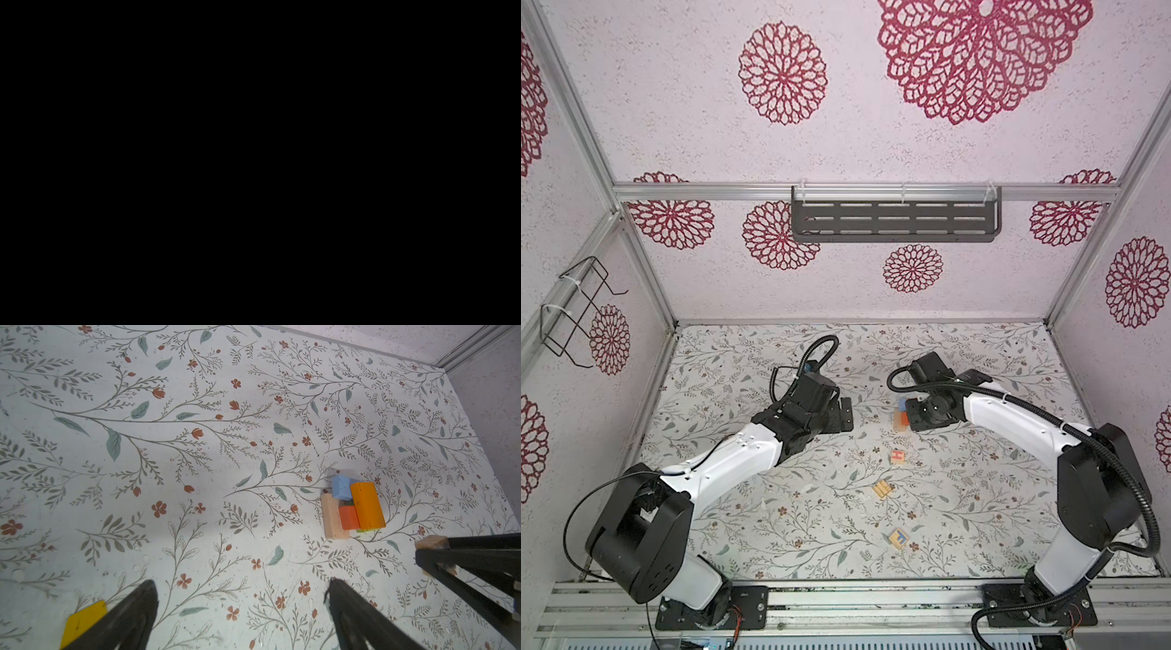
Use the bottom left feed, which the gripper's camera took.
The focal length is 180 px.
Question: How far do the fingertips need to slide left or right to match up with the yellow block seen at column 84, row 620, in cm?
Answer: Roughly 13.9 cm left for the yellow block seen at column 84, row 620.

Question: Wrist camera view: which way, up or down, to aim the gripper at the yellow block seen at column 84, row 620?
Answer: Down, in the camera frame.

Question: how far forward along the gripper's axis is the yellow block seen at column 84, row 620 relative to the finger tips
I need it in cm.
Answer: Around 3.4 cm forward.

